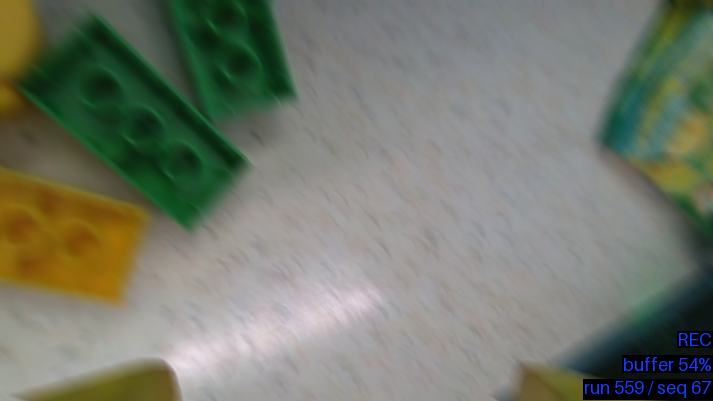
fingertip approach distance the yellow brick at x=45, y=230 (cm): 5.0
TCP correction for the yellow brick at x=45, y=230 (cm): 8.9 to the left / 1.0 up
